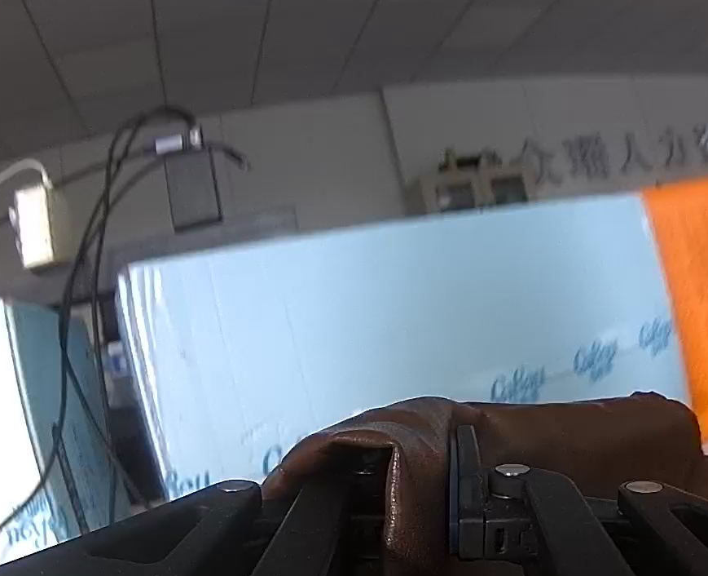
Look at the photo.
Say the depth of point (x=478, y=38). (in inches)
Roughly 145.4 inches
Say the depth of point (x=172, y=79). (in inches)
Roughly 134.4 inches
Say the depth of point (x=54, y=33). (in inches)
Roughly 100.2 inches
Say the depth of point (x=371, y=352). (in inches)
Roughly 15.7 inches
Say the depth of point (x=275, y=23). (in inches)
Roughly 120.2 inches
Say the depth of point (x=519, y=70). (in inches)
Roughly 171.1 inches
